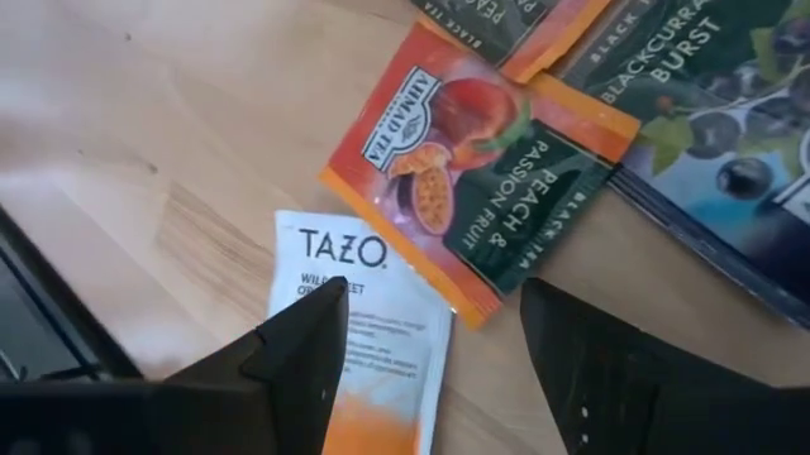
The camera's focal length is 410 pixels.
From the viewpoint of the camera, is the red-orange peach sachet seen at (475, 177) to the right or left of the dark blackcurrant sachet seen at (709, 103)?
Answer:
left
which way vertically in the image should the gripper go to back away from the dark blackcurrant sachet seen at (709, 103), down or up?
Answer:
down
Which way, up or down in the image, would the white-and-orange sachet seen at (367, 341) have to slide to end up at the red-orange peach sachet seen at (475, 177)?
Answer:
up
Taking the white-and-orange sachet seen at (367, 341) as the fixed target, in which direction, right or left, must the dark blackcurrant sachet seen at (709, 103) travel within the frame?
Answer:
left
